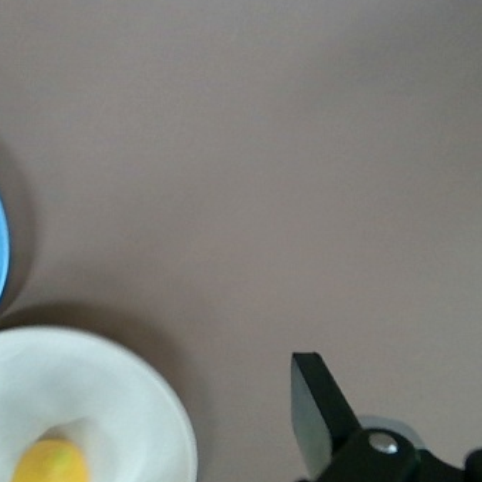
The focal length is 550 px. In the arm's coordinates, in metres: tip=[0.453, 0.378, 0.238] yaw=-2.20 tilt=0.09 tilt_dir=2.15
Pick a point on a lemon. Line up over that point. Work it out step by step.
Lemon: at (49, 478)
Spot straight below the gripper: (158, 178)
Error right in the picture ≈ -0.078 m
Error up in the picture ≈ -0.202 m
Picture right, in the arm's axes = (cos(yaw), sin(yaw)) = (cos(-2.20), sin(-2.20)) = (-0.589, -0.808)
Picture up, in the arm's axes = (-sin(yaw), cos(yaw)) = (0.808, -0.589)
Move = error right · picture right + error up · picture up = -0.078 · (-0.589, -0.808) + (-0.202) · (0.808, -0.589) = (-0.117, 0.182) m
Goal = tip + move = (0.453, 0.378) + (-0.117, 0.182) = (0.336, 0.560) m
Distance to move = √((-0.117)² + 0.182²) = 0.216 m
Lined up before moving (within 0.02 m)? 0.216 ≥ 0.02, so no
